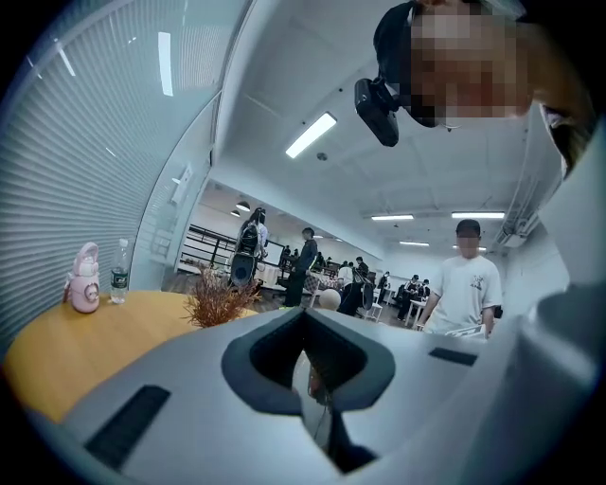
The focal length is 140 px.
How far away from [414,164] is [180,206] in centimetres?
452.9

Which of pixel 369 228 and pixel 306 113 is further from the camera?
pixel 369 228

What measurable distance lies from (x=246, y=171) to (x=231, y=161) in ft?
1.457

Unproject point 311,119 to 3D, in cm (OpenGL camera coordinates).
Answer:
(15.9, 246.2, -238.1)

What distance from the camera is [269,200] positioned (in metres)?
3.592

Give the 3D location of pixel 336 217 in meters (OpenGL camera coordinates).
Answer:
(1.203, 0.857, -5.025)

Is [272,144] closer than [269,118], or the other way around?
[269,118]

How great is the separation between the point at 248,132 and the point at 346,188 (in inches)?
130.10

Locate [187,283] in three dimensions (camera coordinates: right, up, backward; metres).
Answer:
(-2.176, -0.800, -2.188)

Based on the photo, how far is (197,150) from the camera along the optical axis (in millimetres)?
1309

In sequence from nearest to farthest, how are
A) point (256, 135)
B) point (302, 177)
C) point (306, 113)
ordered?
point (306, 113) → point (256, 135) → point (302, 177)

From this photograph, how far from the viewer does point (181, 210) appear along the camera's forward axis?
1.730 m

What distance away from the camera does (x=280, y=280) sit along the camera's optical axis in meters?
3.079

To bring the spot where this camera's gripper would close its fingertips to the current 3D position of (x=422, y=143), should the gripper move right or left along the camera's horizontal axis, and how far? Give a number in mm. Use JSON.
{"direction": "right", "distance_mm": 2337}

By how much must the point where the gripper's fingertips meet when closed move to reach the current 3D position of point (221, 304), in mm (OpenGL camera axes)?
(-221, -112, -214)

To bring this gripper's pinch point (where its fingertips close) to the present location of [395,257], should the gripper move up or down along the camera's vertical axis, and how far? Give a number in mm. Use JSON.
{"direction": "down", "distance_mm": 579}

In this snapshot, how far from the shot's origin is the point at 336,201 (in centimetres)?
496.1

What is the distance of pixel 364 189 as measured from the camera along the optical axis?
4.175m

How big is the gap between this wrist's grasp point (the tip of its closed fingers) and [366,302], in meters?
2.455

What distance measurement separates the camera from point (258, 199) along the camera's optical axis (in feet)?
11.238

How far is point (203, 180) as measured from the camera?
94.77 inches

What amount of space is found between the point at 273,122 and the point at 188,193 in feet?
7.510

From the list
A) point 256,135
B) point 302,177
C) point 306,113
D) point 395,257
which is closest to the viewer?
point 306,113

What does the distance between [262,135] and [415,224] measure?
5.755 metres

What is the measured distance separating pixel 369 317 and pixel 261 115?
18.211ft

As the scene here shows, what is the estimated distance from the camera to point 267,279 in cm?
249.3

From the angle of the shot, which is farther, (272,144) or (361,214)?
(361,214)
